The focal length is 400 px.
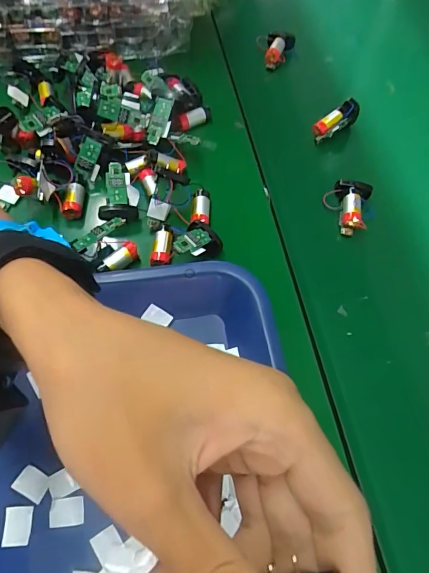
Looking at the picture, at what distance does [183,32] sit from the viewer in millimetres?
429

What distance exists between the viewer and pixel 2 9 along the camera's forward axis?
1.238ft

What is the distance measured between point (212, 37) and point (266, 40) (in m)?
0.093

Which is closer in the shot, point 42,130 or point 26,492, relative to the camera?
point 26,492

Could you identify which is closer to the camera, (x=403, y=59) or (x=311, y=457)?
(x=311, y=457)

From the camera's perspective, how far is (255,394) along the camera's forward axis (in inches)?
4.82

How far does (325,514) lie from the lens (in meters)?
0.123

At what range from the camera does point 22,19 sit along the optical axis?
39.2 centimetres

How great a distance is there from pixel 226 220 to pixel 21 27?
0.911ft

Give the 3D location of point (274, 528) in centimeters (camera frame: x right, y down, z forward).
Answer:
(2.0, 8.3, 13.5)

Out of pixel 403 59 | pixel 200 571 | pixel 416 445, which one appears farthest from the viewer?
pixel 403 59

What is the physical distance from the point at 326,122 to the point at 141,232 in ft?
0.720

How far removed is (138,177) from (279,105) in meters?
0.233

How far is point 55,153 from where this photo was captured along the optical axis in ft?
1.082

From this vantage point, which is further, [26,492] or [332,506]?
[26,492]

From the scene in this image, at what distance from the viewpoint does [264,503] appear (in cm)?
13.9

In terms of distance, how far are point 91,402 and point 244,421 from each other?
1.81 inches

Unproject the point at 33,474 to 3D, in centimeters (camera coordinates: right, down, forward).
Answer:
(-11.2, 11.6, 24.6)

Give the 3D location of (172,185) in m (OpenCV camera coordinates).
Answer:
(-0.035, -0.083, 0.327)

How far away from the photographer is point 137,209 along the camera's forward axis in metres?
0.338

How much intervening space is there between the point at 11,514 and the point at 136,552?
0.078 metres

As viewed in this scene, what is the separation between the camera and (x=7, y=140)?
1.203 ft

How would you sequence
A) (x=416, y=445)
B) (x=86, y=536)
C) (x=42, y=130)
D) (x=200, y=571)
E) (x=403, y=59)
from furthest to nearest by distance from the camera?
(x=403, y=59), (x=42, y=130), (x=416, y=445), (x=86, y=536), (x=200, y=571)
